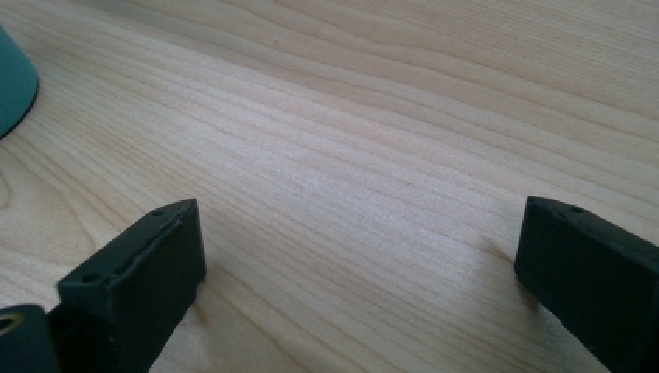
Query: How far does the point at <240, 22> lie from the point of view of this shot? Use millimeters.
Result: The point at <240, 22> sits about 149 millimeters away.
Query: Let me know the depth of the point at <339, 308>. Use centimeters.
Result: Approximately 9.4 centimeters.
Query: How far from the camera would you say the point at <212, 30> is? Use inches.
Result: It's 5.8 inches away.
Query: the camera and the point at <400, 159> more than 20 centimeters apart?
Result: Nope.
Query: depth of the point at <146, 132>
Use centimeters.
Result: Estimated at 12.1 centimeters.
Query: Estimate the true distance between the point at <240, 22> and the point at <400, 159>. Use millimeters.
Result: About 96 millimeters.
